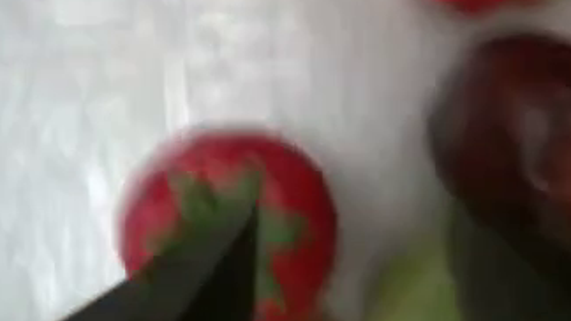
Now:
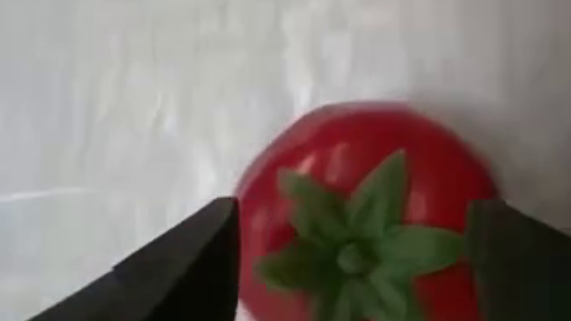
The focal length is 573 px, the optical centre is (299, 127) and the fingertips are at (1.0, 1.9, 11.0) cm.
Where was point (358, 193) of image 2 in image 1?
[229, 194]
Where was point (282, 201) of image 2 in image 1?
[172, 196]
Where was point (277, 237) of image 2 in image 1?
[164, 219]
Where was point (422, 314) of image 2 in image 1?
[278, 284]
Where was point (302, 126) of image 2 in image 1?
[192, 146]
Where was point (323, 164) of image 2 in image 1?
[202, 171]
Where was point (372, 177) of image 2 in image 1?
[239, 181]
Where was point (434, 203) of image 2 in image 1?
[289, 202]
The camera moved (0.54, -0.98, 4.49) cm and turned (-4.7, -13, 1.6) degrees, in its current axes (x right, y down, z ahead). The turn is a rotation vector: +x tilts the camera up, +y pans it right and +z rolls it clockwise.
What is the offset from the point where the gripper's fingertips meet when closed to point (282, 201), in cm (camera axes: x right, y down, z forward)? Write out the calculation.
Same point in image 1: (172, 196)
Lens distortion: small
With the camera's turn undone = (172, 196) rotated by (4.7, 13, -1.6) degrees = (306, 149)
Disparity in y = 149 - 201 = -52 px
Pixels from centre = 149 - 127 = 22 px
Depth = (focal length * move down - pixels from centre * move ahead) / disparity = (573 * (-0.98) - 22 * 4.49) / (-52) = (-561.54 - 98.78) / (-52) = -660.32 / (-52) = 12.7 cm
Right of the camera = (x - centre x) * depth / focal length = (282 - 299) * 12.7 / 573 = -0.4 cm
Down from the camera = (y - centre y) * depth / focal length = (201 - 127) * 12.7 / 573 = 1.6 cm
From the fingertips = (right, down, depth) - fingertips = (-0.4, 1.6, 12.7) - (1.0, 1.9, 11.0) = (-1.4, -0.3, 1.7) cm
Between the fingers? no
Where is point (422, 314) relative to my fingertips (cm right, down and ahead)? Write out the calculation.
Same point in image 1: (278, 284)
Lens distortion: small
With the camera's turn undone = (278, 284) rotated by (4.7, 13, -1.6) degrees = (412, 235)
Disparity in y = 235 - 314 = -79 px
Pixels from centre = 235 - 127 = 108 px
Depth = (focal length * move down - pixels from centre * move ahead) / disparity = (573 * (-0.98) - 108 * 4.49) / (-79) = (-561.54 - 484.92) / (-79) = -1046.46 / (-79) = 13.2 cm
Right of the camera = (x - centre x) * depth / focal length = (422 - 299) * 13.2 / 573 = 2.8 cm
Down from the camera = (y - centre y) * depth / focal length = (314 - 127) * 13.2 / 573 = 4.3 cm
From the fingertips = (right, down, depth) - fingertips = (2.8, 4.3, 13.2) - (1.0, 1.9, 11.0) = (1.8, 2.4, 2.2) cm
Between the fingers? no
